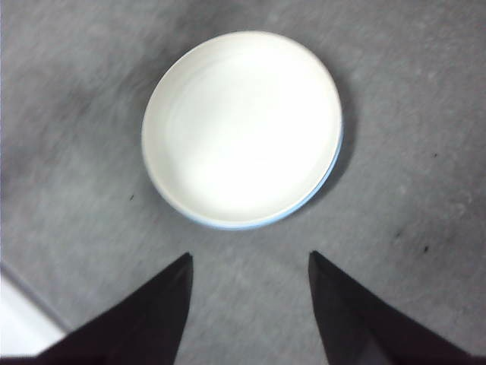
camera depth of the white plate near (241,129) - 36.7 centimeters
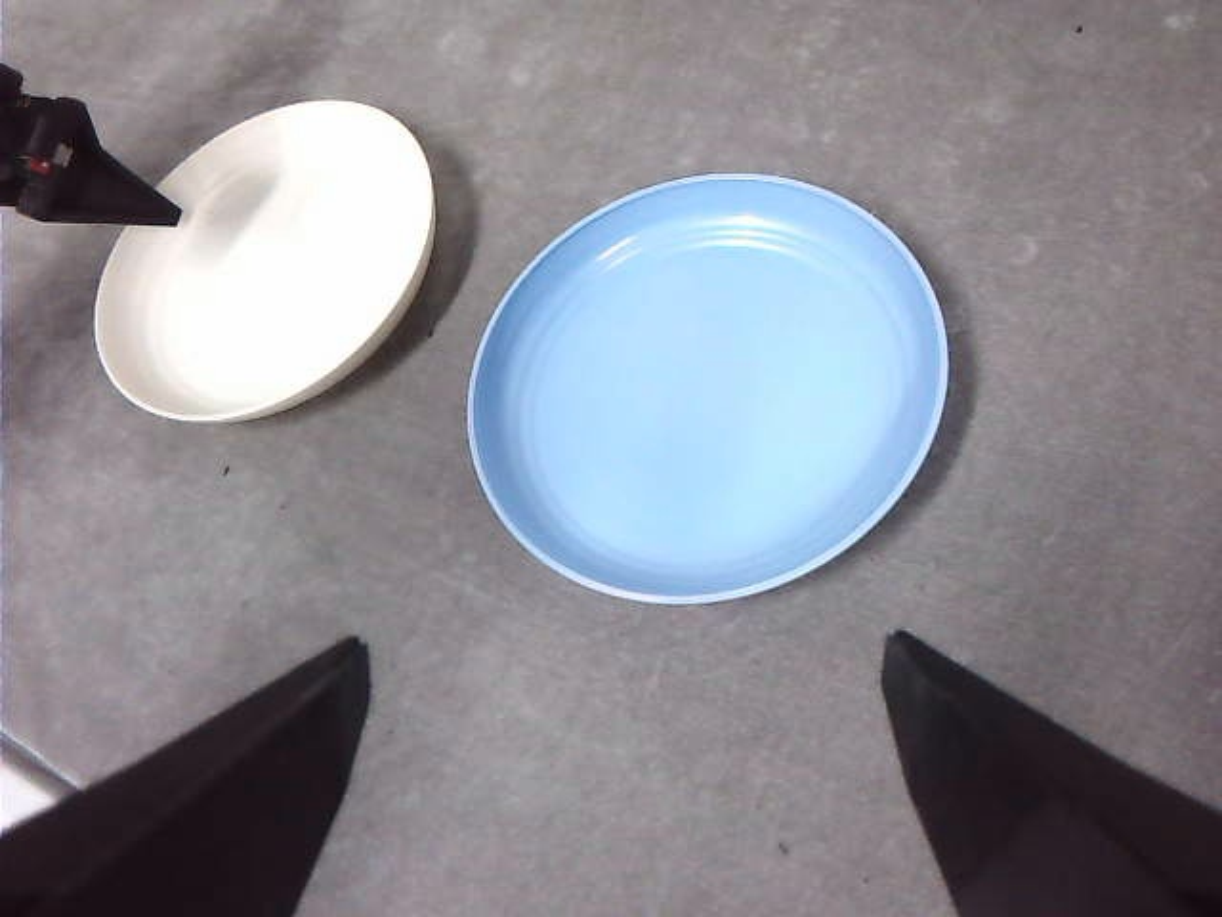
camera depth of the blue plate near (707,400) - 37.1 centimeters
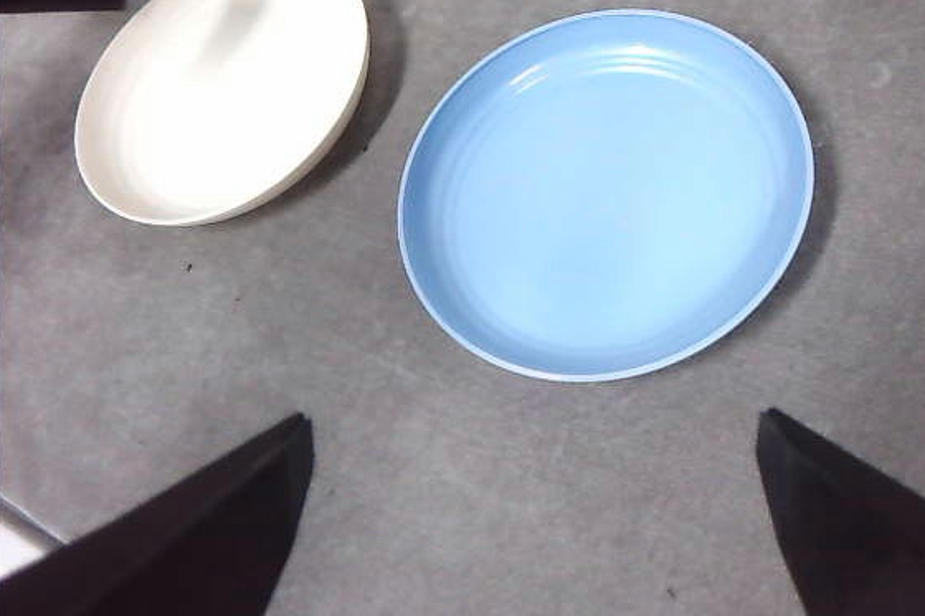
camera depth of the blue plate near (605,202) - 37.1 centimeters
